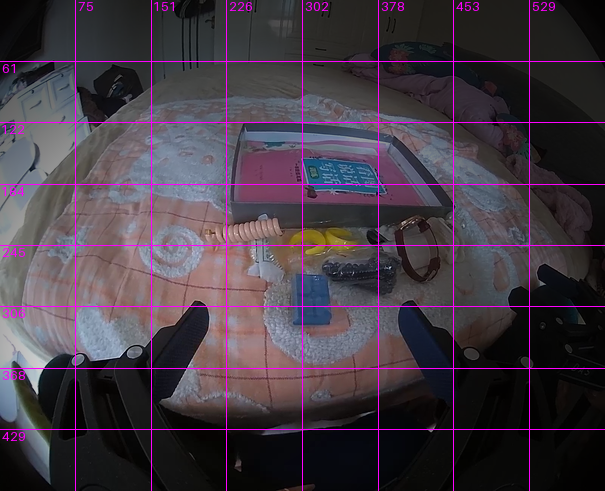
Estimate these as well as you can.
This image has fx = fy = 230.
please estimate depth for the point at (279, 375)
17.3 cm
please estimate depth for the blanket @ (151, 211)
24.7 cm
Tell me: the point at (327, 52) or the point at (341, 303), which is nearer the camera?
the point at (341, 303)
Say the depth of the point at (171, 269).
20.6 cm
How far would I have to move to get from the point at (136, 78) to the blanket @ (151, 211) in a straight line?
225.7 cm
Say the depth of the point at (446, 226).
24.6 cm
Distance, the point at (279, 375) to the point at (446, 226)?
24.8 cm
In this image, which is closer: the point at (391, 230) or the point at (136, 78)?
the point at (391, 230)
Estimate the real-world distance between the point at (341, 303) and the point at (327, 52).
285.5 cm
